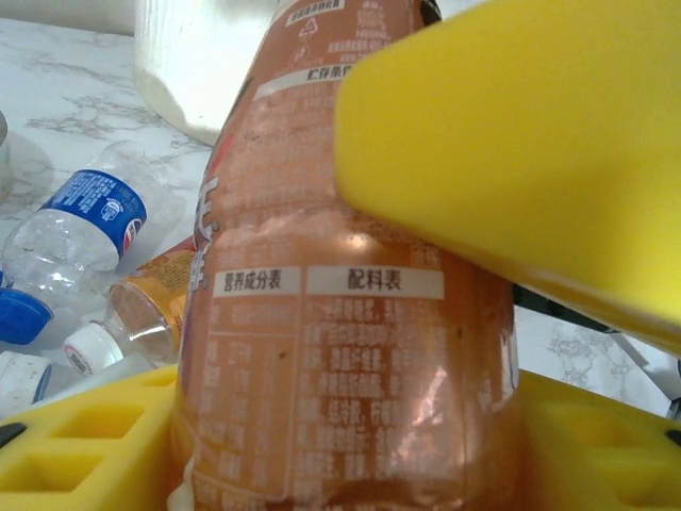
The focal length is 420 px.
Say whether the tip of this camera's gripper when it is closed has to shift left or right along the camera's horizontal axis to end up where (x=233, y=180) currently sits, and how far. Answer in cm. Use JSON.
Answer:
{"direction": "left", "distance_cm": 1.8}

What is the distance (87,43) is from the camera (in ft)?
1.50

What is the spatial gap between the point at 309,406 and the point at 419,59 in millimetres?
42

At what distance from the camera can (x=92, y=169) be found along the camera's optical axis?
0.28 metres

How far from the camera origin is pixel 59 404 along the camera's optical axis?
0.07 metres

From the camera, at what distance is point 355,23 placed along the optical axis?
0.244 feet

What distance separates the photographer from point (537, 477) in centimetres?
6.3

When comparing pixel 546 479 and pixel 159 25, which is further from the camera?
pixel 159 25

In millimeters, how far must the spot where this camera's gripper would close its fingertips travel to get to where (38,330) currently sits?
221

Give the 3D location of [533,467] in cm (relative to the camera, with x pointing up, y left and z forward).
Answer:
(-3.3, -3.0, 6.4)

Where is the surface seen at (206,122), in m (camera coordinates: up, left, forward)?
(0.131, 0.133, 0.418)

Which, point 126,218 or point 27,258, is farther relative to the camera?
point 126,218

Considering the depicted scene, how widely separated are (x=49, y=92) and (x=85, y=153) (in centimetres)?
8.7

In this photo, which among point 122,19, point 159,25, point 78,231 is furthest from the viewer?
point 122,19

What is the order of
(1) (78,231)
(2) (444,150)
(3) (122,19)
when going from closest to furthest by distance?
(2) (444,150) < (1) (78,231) < (3) (122,19)

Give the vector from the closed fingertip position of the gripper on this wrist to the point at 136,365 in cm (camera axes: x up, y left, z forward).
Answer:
(-2.9, 10.6, 12.0)

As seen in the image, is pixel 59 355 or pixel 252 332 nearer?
pixel 252 332

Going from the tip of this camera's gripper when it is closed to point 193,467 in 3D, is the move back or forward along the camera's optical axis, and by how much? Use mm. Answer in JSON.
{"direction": "back", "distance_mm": 36}

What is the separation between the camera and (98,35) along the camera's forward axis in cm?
47.6

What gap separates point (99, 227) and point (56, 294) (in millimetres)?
47

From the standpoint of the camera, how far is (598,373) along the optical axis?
0.49 meters

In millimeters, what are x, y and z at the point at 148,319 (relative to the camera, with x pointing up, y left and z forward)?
(-38, 111, 241)

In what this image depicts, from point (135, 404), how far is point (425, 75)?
6.9 centimetres

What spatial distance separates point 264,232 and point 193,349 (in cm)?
2.2

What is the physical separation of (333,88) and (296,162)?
0.048ft

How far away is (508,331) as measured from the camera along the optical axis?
0.217ft

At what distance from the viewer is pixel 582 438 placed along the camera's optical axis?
0.07 meters
